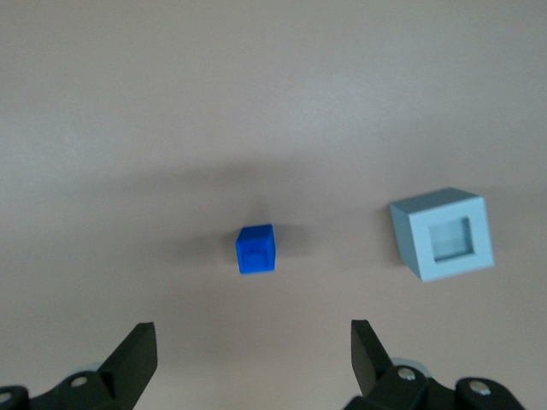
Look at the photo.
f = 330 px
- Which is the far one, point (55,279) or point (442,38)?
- point (55,279)
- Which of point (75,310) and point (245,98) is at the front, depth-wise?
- point (245,98)
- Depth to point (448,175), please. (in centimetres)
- 46.5 centimeters
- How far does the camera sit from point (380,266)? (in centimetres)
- 49.4 centimeters
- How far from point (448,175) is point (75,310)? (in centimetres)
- 60.3 centimeters
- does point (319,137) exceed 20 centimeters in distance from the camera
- yes
